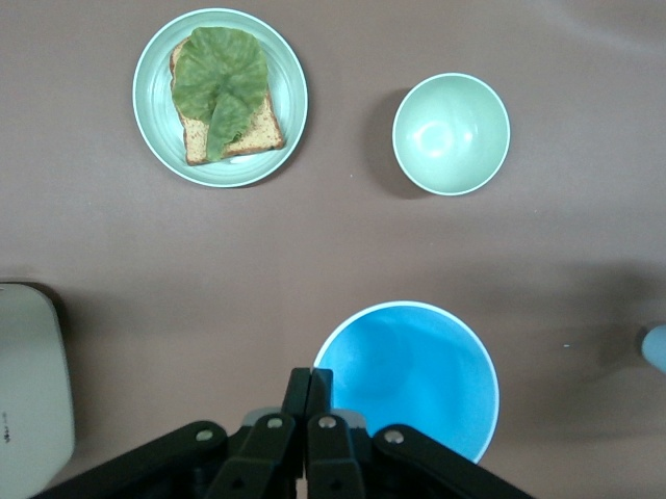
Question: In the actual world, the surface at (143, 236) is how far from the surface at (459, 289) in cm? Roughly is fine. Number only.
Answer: 41

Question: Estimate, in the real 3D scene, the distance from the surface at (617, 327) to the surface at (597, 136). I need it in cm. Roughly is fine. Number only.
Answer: 26

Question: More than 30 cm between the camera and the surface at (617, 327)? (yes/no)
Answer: yes

